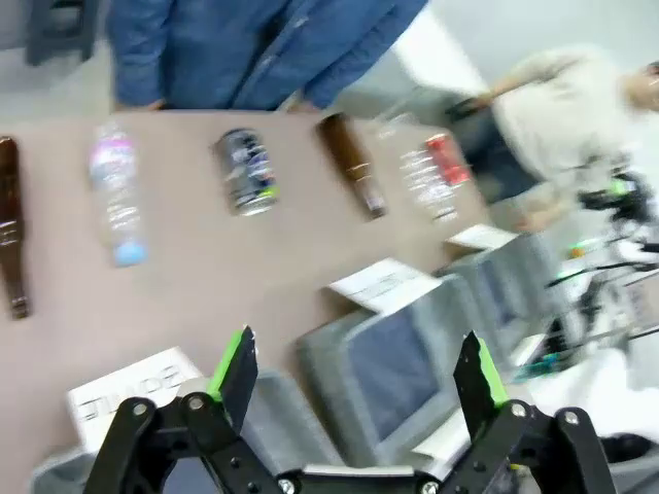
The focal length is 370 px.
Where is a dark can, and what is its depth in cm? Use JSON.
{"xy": [241, 149], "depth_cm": 47.4}
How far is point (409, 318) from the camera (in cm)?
61.5
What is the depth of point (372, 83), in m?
2.458
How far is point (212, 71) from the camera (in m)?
0.505
